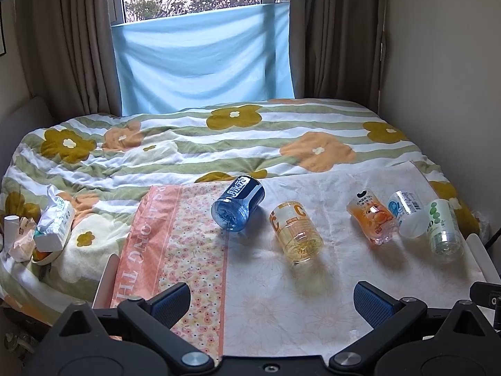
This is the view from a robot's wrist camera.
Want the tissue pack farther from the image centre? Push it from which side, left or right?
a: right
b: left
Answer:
a
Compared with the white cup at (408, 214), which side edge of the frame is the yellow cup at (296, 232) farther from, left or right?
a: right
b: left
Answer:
a
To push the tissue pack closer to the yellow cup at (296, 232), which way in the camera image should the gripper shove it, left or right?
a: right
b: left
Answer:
a
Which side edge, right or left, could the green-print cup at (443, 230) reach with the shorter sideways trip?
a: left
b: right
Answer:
b
